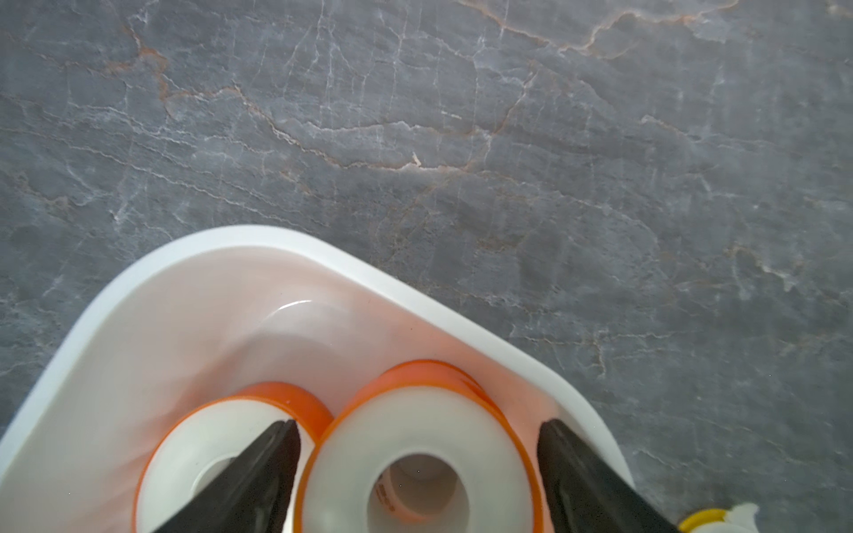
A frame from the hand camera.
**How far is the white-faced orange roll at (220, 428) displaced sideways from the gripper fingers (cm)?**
Left: 7.3 centimetres.

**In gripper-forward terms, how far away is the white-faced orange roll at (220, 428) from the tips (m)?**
~0.010 metres.

